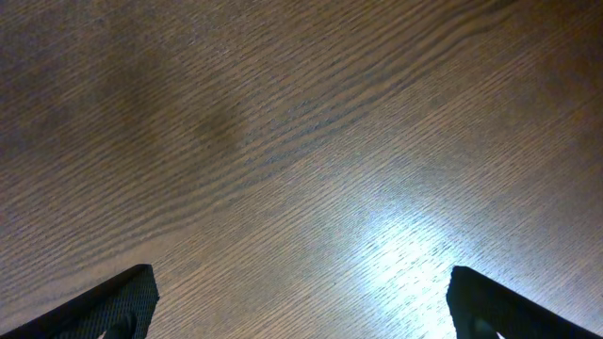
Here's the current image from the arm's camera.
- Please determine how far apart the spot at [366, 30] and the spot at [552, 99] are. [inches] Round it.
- 6 in.
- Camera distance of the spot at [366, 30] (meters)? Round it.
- 0.18 m.
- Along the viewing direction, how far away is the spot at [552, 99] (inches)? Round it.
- 8 in.
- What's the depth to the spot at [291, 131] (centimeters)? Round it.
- 18 cm.
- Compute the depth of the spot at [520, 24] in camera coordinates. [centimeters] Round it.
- 20 cm.
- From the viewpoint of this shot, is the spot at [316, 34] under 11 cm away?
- No.
